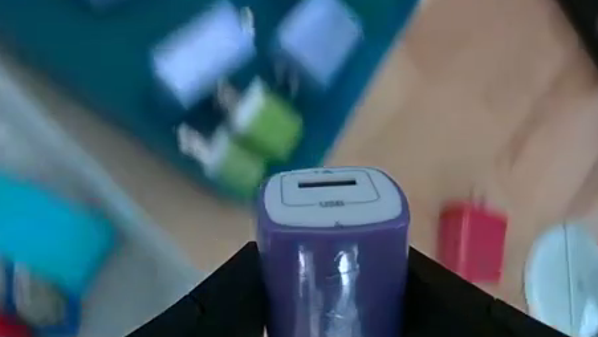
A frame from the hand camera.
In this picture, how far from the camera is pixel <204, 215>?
roughly 10.4 in
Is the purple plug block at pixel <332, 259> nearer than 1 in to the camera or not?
no
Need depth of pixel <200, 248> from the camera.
roughly 10.3 in
